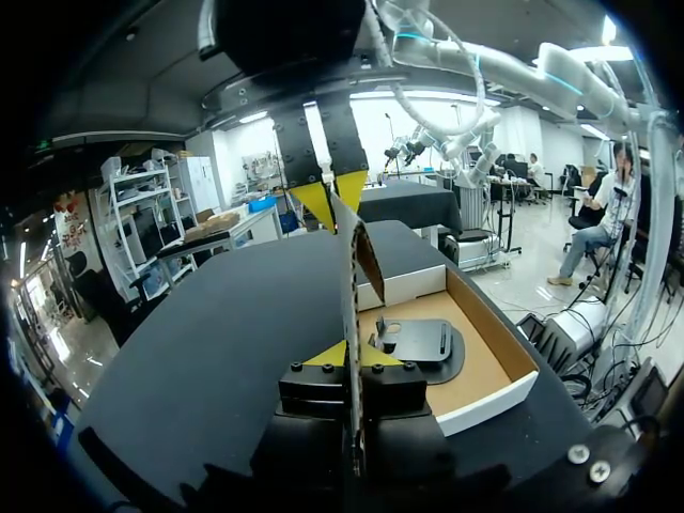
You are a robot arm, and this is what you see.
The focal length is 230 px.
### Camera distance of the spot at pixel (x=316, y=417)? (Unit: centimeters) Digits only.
6.5

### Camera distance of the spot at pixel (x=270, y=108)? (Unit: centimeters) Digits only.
10.9

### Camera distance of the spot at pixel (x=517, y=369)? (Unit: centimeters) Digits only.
14.8

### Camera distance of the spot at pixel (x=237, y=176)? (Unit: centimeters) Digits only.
431.1

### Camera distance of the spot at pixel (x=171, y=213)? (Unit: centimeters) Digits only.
262.7

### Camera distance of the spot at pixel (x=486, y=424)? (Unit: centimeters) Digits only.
12.7

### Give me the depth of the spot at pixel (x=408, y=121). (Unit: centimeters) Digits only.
410.0

